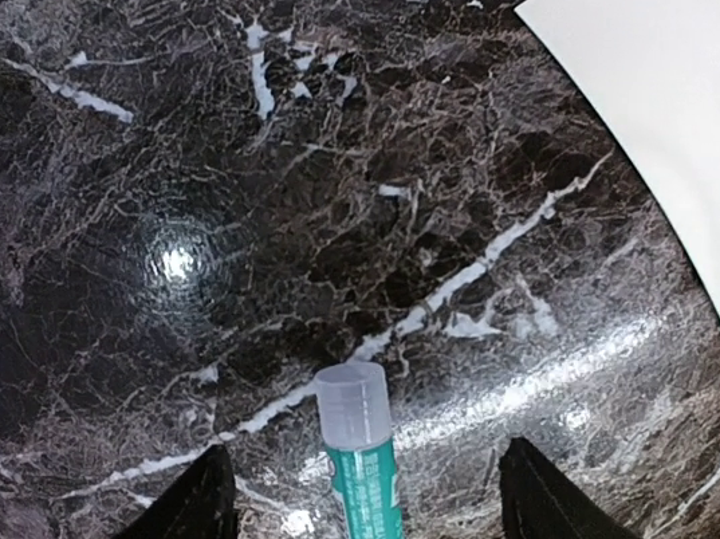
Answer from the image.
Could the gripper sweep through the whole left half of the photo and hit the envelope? no
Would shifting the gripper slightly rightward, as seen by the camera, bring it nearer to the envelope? yes
